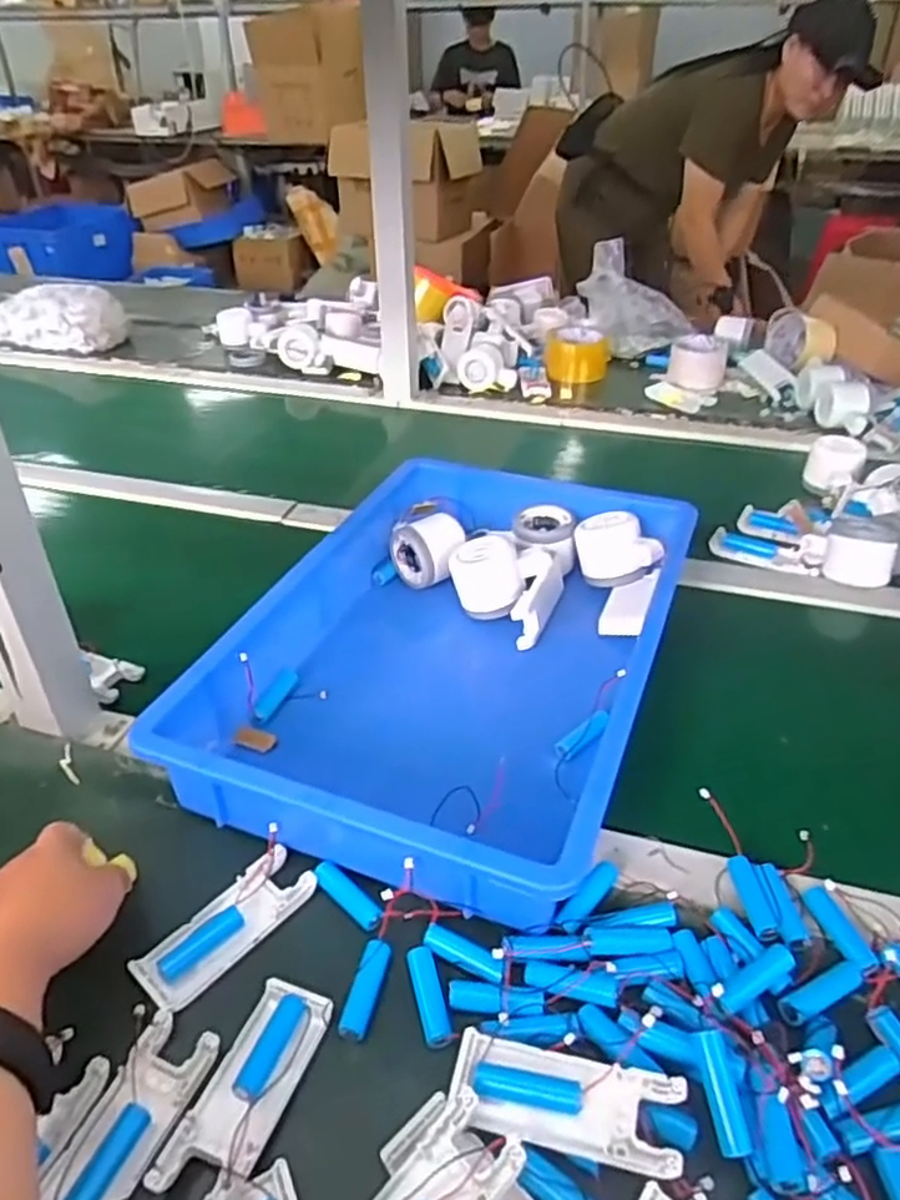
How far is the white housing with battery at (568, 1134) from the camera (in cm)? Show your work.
Edge pixels: (451, 1098), (678, 1151)
Real size ~ 11.0 cm
Apparent size = sqrt((678 - 451)**2 + (1151 - 1098)**2) = 233 px
Focal length ~ 790 px
Depth = focal length * real size / apparent size = 790 * 11.0 / 233 = 37.3 cm
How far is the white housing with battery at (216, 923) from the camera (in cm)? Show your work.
Edge pixels: (151, 1000), (311, 871)
Real size ~ 12.0 cm
Apparent size = sqrt((311 - 151)**2 + (1000 - 871)**2) = 206 px
Depth = focal length * real size / apparent size = 790 * 12.0 / 206 = 46.0 cm
